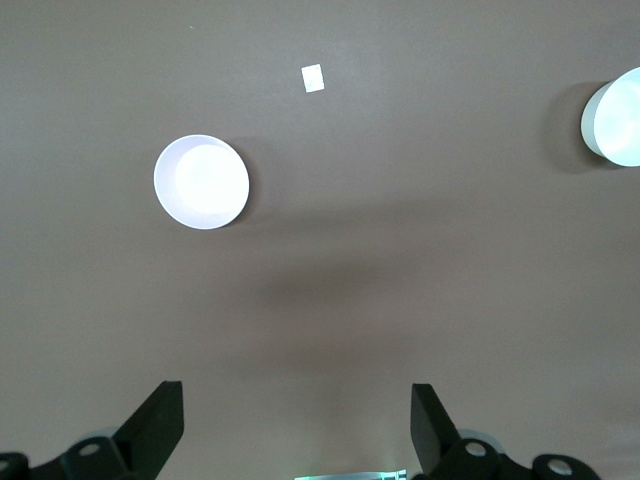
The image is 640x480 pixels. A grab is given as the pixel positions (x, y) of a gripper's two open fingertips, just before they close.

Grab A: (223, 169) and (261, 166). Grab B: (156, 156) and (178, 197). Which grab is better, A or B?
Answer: A

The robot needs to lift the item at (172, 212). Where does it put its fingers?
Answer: [[145, 175], [190, 178]]

